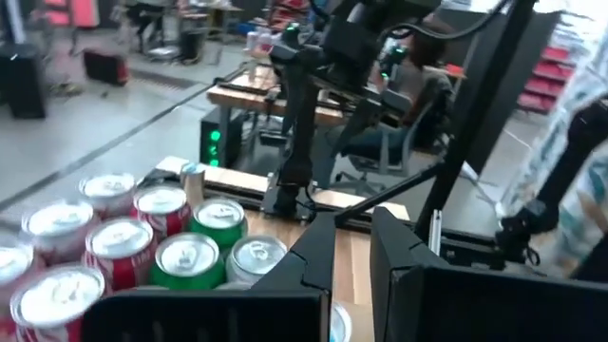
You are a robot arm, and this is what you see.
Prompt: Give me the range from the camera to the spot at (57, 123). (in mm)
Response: Its depth is about 2861 mm.

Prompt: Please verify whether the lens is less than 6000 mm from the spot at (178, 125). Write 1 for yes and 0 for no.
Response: 1

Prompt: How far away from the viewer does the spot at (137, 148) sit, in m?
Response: Depth: 2.739 m.

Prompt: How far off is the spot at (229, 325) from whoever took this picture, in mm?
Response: Maybe 43 mm.

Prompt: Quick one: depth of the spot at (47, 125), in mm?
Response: Somewhere near 2791 mm.

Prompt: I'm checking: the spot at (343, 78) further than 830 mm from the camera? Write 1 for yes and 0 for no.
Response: 0

